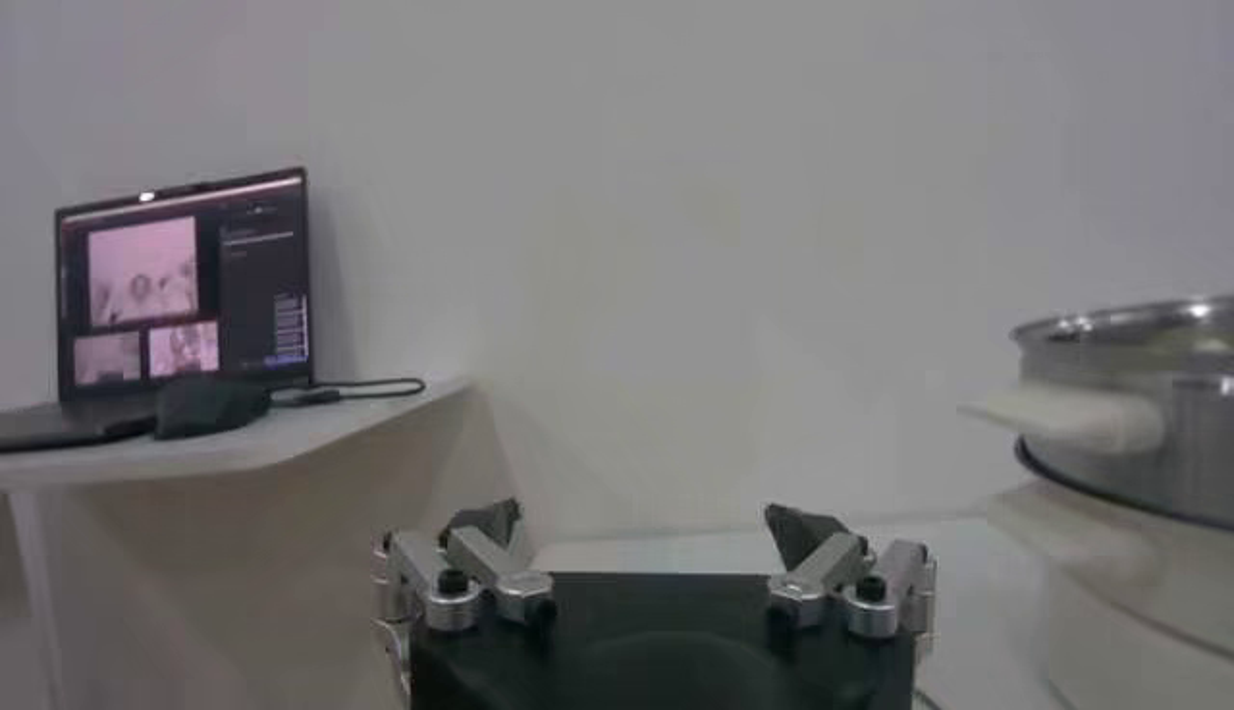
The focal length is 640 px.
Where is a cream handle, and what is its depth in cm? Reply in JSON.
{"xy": [1107, 423], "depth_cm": 26.8}
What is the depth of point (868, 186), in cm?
64.3
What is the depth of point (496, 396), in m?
0.73
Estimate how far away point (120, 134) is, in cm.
79.9
